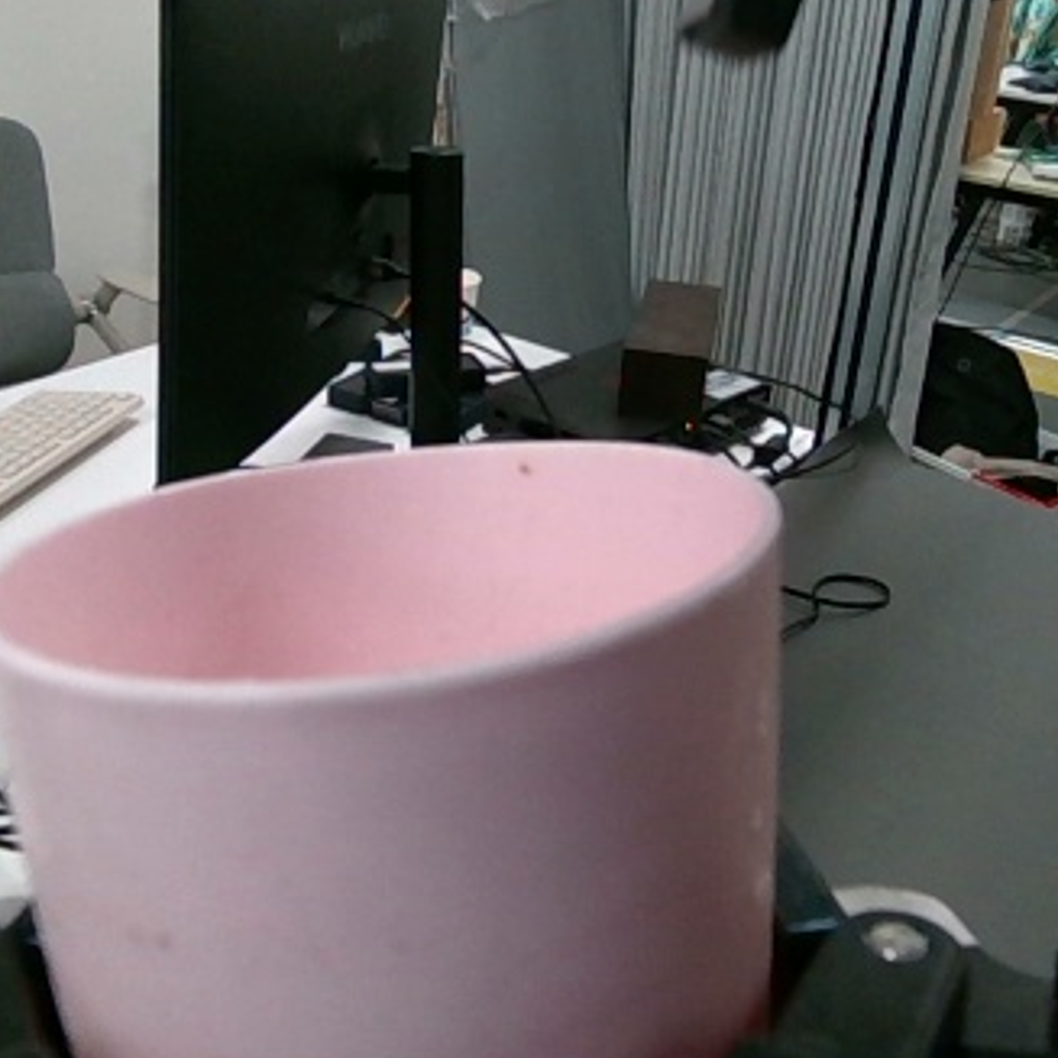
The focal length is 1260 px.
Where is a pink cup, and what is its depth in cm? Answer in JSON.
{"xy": [393, 742], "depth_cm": 8.2}
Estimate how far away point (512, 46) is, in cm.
231.8
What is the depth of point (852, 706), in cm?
87.8
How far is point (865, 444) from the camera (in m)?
1.277
